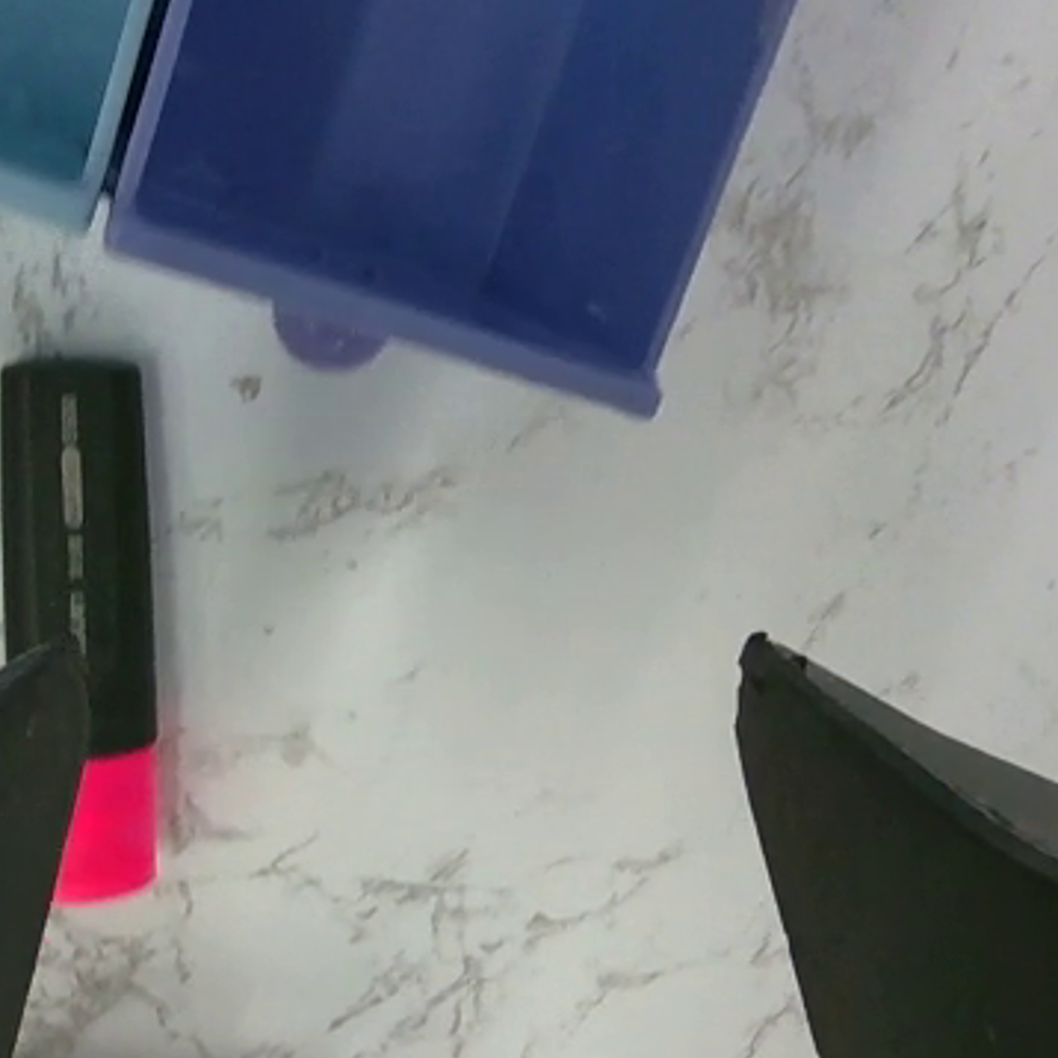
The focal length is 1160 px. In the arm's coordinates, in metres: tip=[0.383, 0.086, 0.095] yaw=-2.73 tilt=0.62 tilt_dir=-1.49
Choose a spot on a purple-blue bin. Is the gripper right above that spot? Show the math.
Purple-blue bin: at (471, 36)
Where the gripper would land: (315, 504)
Offset right in the picture ≈ 0.030 m
Offset up in the picture ≈ 0.086 m
Picture right, in the arm's axes = (cos(yaw), sin(yaw)) = (cos(-2.73), sin(-2.73)) = (-0.916, -0.400)
Picture up, in the arm's axes = (-sin(yaw), cos(yaw)) = (0.400, -0.916)
Move = offset right * picture right + offset up * picture up = 0.030 * (-0.916, -0.400) + 0.086 * (0.400, -0.916) = (0.007, -0.091) m
Target = tip + move = (0.383, 0.086) + (0.007, -0.091) = (0.390, -0.005) m
Length of the move = sqrt(0.007^2 + (-0.091)^2) = 0.091 m
Lined up (within 0.02 m)? 0.091 >= 0.02, so no
